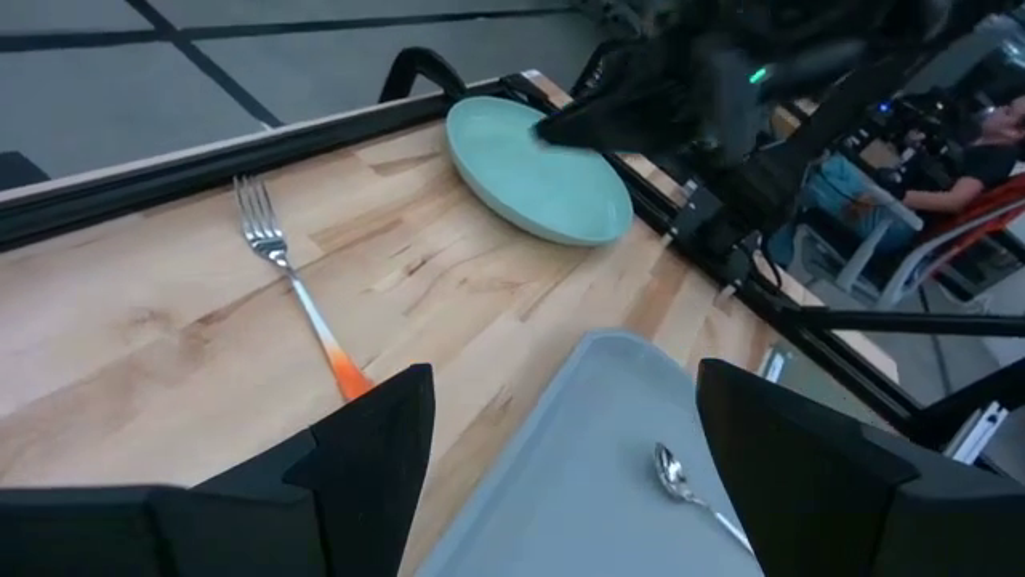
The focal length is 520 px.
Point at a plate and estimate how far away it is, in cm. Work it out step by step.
Location: (553, 189)
Edges: (449, 112), (620, 236)
Span in pixels = sqrt((620 - 449)^2 + (236 - 112)^2) = 211 px
Actual span: about 24.5 cm
Distance from the camera = focal length * actual span / span in pixels = 520 * 24.5 / 211 = 60.4 cm
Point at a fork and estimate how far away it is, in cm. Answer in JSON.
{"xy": [261, 229], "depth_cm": 40.1}
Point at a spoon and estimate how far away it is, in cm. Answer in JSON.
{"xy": [667, 465], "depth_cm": 44.2}
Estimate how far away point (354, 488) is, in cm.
6.8
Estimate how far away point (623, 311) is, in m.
0.564
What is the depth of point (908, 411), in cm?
70.6
